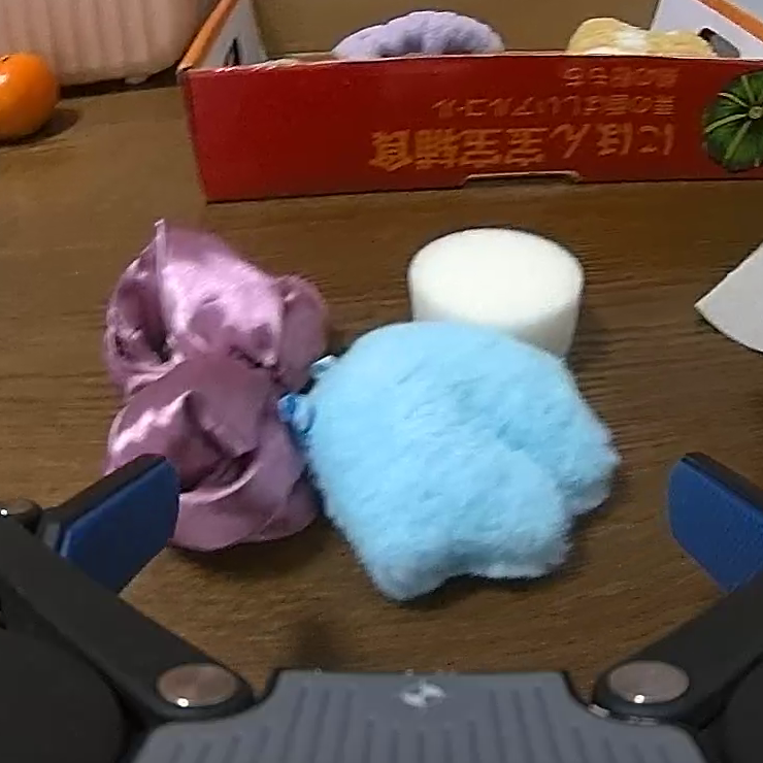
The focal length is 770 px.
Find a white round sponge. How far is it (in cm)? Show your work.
Pixel: (495, 284)
Opposite edges: (411, 260), (582, 305)
Span in pixels = sqrt((582 - 411)^2 + (305 - 260)^2) = 177 px
Physical span: about 6.2 cm
Depth = focal length * physical span / span in pixels = 770 * 6.2 / 177 = 27.0 cm
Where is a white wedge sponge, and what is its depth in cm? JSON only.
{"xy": [756, 299], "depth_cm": 27.1}
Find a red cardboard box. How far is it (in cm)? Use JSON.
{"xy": [493, 139], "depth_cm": 37.0}
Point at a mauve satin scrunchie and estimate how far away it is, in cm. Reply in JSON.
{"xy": [204, 366], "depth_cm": 19.5}
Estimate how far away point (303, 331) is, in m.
0.239
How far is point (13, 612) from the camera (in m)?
0.074
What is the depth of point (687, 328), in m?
0.288
